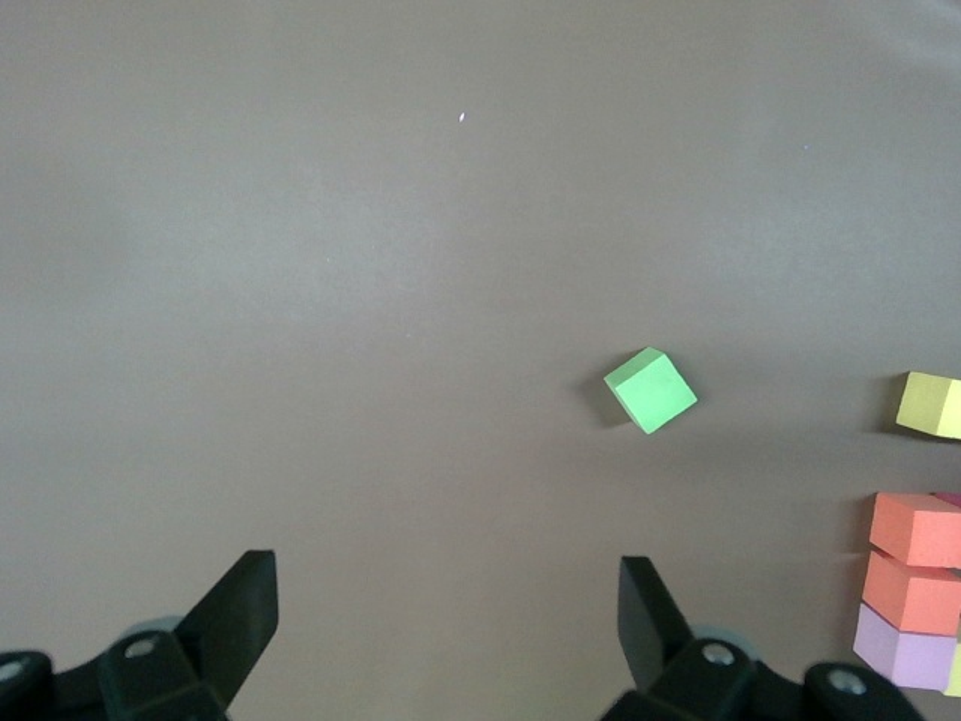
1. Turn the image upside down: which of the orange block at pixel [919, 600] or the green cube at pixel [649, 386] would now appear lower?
the green cube
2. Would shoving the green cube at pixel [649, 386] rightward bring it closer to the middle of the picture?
no
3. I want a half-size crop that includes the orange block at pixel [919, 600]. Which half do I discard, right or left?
left
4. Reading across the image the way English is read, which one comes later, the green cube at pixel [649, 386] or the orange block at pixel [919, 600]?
the orange block
